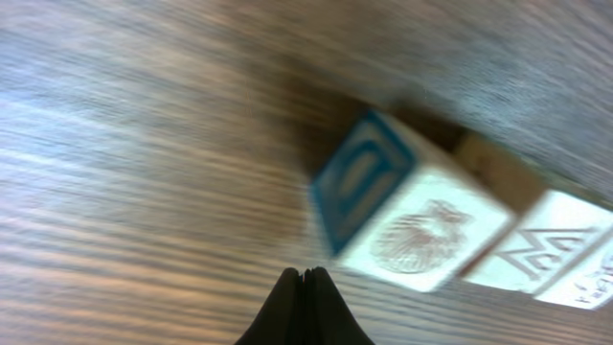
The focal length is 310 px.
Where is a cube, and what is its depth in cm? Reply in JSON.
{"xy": [412, 217], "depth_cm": 6.3}
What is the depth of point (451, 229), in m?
0.066
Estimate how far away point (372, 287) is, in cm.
12.2
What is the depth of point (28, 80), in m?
0.065
